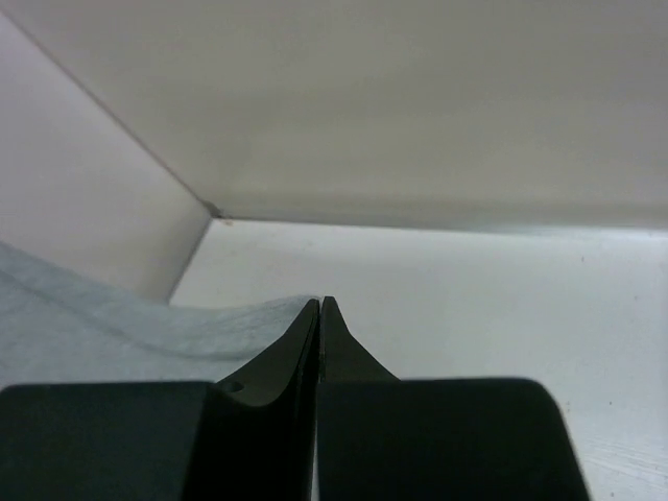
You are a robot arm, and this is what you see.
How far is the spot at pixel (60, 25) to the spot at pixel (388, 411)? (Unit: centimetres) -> The straight-line distance between the spot at pixel (60, 25) and the spot at pixel (388, 411) is 82.3 cm.
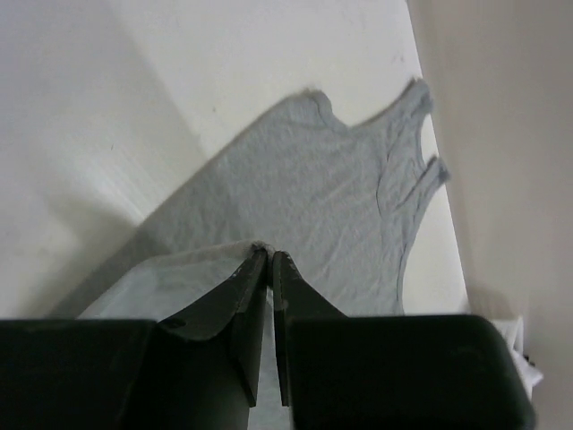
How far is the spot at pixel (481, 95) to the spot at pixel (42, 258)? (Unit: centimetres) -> The straight-line distance between the spot at pixel (481, 95) and the spot at pixel (42, 258) is 56.7 cm.
